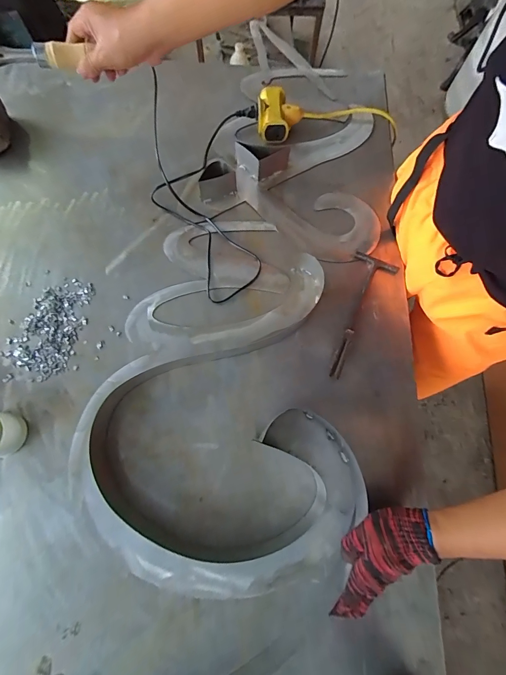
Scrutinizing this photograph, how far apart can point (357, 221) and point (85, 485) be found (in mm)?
613

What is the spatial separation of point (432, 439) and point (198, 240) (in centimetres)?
112.6

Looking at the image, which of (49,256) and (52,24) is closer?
(49,256)

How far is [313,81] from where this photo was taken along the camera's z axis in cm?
66.5

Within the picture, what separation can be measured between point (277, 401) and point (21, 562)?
16.38 inches

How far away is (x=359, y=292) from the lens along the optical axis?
1.792ft

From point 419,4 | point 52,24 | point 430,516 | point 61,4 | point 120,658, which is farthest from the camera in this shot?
point 419,4

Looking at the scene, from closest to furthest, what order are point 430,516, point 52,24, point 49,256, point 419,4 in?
1. point 430,516
2. point 49,256
3. point 52,24
4. point 419,4

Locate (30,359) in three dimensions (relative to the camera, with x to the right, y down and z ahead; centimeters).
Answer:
(-35.0, 3.5, 51.1)

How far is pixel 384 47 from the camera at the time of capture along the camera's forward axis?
5.809 feet

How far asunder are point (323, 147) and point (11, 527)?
2.630 feet

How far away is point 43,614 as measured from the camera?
1.403ft

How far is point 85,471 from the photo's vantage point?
475 mm

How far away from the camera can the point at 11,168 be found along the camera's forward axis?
1.986ft

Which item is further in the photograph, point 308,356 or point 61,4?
point 61,4

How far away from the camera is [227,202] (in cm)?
58.8

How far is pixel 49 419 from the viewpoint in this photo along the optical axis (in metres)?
0.49

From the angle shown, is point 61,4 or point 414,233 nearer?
point 414,233

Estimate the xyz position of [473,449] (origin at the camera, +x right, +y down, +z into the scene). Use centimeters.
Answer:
(79.5, 40.3, 116.9)

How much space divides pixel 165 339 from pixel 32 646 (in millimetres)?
436

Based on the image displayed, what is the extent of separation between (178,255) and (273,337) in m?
0.22

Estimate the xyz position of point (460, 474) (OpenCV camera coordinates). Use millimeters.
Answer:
(737, 486, 1153)

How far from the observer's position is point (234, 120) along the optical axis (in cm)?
62.0
